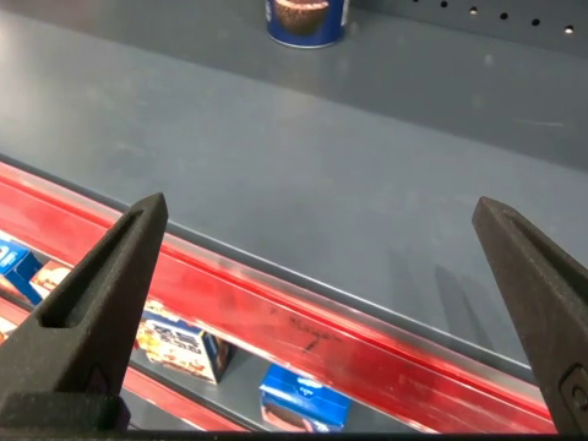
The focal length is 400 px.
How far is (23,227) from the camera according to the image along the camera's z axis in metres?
0.25

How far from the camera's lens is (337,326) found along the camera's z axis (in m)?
0.19

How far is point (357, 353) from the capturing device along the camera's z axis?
19.1 centimetres

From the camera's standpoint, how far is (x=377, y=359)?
0.19 m

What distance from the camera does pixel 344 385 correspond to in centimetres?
20.6

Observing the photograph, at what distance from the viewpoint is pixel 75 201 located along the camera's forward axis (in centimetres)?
22.7

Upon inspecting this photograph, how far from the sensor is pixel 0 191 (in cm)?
24.2

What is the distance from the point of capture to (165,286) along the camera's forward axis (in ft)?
0.72

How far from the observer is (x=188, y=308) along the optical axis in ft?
0.73

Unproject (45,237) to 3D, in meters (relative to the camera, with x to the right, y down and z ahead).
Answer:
(-0.152, 0.010, 0.244)
